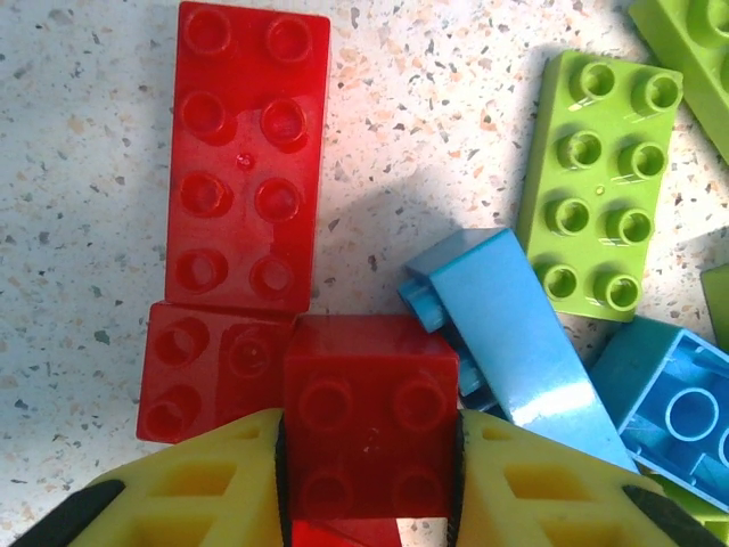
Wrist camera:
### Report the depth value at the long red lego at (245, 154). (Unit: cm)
9.4

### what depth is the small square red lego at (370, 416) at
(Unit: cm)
8.0

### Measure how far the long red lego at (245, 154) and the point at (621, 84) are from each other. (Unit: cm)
9.1

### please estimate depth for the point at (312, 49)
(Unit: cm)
9.2

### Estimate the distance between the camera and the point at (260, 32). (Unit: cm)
9.2

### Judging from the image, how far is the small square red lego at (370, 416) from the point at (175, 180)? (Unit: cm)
6.3

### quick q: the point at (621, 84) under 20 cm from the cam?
Yes.

